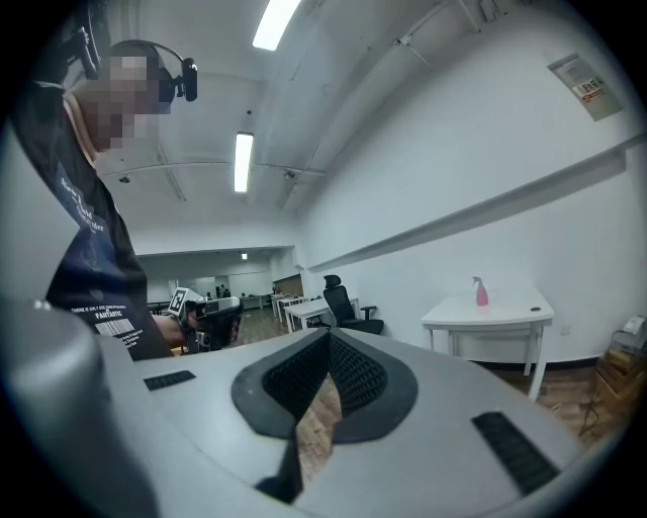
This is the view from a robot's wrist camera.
From the lens, the spot at <227, 210> is about 3.19m away.
In the real scene, the spot at <227, 210> and the spot at <342, 245> are separated by 2.88m, point to point.
In this image, the depth of the spot at <350, 261> is roughly 2.54m.
Seen from the camera, of the spot at <358, 154> and the spot at <253, 185> the further one is the spot at <253, 185>.
Relative to the camera, the spot at <425, 228> sits at a depth of 1.44m.
Behind the spot at <342, 245>, at a greater camera distance, sits the spot at <303, 223>, by 1.30m.
The direct distance between the spot at <253, 185> and the spot at <303, 223> works out to 1.47m.
